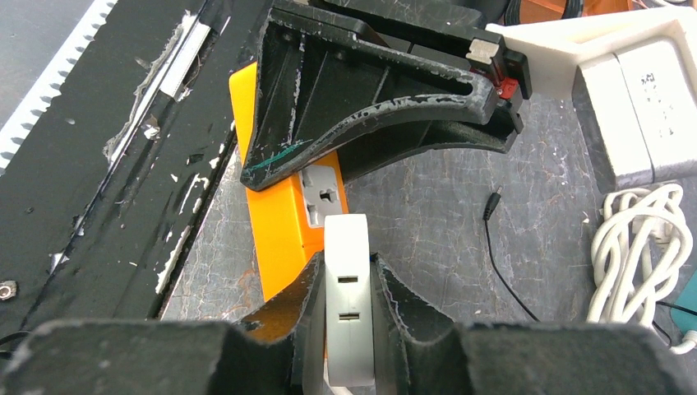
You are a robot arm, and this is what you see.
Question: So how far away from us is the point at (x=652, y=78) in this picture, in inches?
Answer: I'd estimate 4.0in.

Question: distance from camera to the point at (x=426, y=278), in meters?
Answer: I'd estimate 0.280m.

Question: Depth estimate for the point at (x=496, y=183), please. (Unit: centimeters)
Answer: Approximately 31.8cm.

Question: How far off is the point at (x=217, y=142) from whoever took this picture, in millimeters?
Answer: Estimated at 253mm.

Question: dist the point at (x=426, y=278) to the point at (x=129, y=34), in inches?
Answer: I get 11.1in.

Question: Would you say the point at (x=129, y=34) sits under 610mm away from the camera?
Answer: yes

